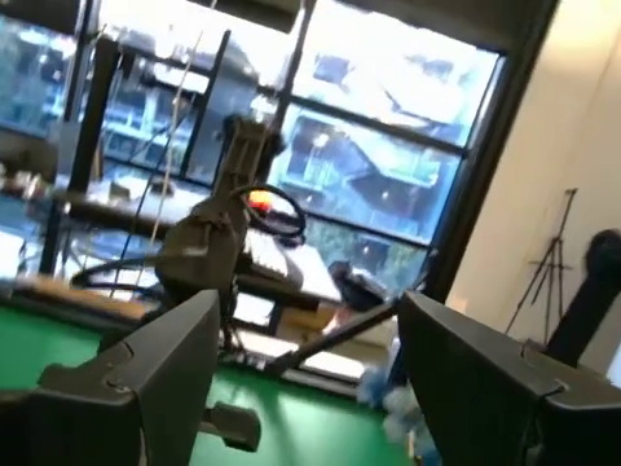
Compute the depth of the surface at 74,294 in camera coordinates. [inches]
29.6 in from the camera.

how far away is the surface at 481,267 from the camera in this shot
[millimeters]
About 3374 mm.

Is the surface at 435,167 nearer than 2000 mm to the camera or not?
No.

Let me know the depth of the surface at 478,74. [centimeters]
Around 349.5 cm.

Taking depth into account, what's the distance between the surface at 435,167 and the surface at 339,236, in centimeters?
Around 97.4 cm, point to point.

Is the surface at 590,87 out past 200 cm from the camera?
Yes.

